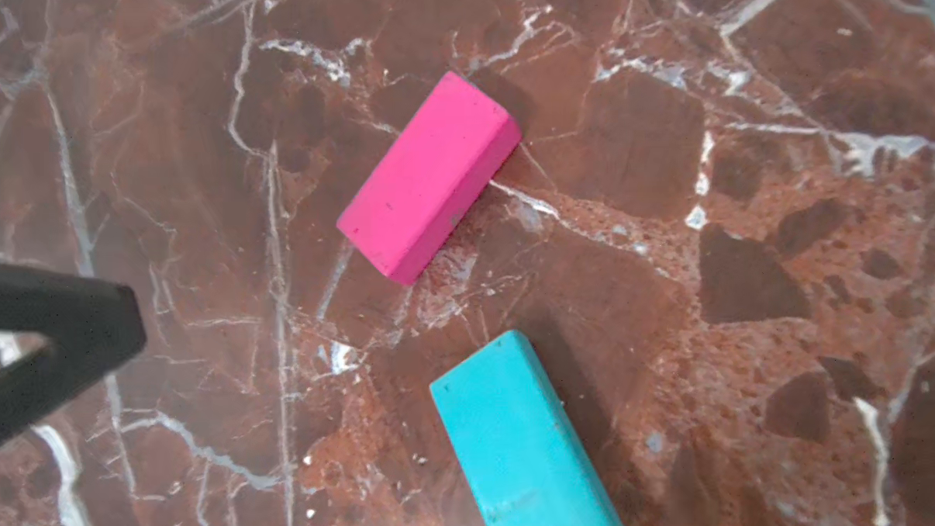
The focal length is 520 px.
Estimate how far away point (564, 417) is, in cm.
13.7
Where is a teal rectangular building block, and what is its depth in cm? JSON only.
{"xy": [553, 522], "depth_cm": 12.8}
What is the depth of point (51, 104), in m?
0.269
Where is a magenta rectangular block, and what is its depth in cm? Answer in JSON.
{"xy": [460, 137], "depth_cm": 16.2}
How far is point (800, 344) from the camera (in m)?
0.132
